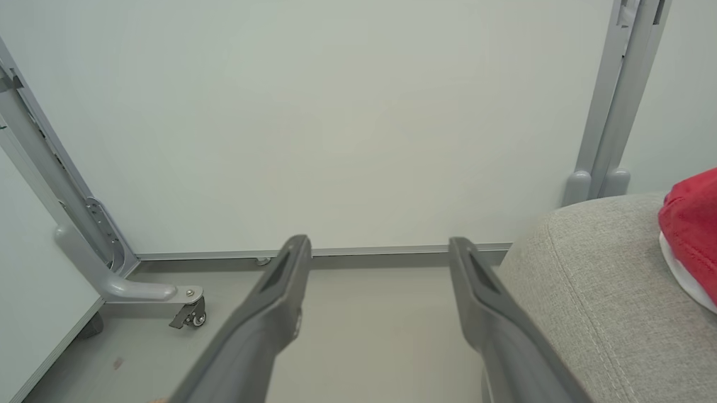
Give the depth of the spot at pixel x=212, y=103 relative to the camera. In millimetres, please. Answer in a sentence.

From the viewpoint of this photo, the spot at pixel x=212, y=103 is 595 mm away.

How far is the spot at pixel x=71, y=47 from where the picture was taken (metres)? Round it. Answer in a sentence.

The spot at pixel x=71, y=47 appears at a camera distance of 0.56 m.

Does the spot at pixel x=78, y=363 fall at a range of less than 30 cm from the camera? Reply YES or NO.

NO.

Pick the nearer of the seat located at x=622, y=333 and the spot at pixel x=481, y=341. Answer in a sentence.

Looking at the seat located at x=622, y=333 and the spot at pixel x=481, y=341, what sits nearer the lens is the spot at pixel x=481, y=341.

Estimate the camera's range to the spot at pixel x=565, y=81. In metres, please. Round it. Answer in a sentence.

The camera sees the spot at pixel x=565, y=81 at a depth of 0.52 m.

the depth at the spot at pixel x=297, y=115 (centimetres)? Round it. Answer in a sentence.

The spot at pixel x=297, y=115 lies at roughly 59 cm from the camera.

